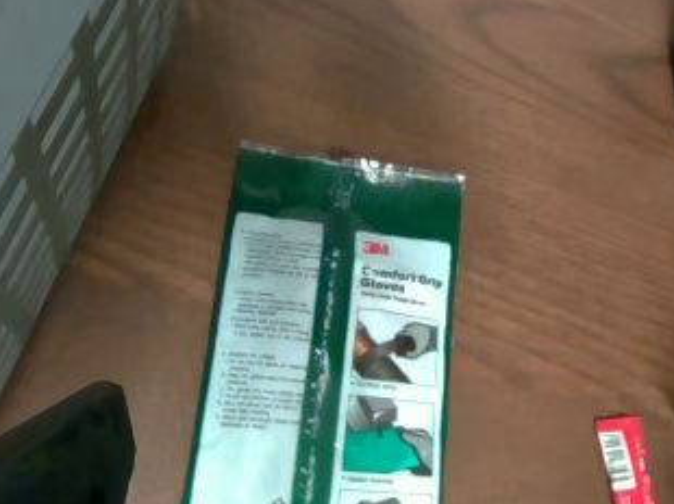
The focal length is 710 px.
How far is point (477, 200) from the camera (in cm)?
46.7
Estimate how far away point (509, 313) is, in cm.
44.6
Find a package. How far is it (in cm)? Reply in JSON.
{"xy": [314, 479], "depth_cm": 37.8}
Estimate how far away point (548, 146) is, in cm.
49.9
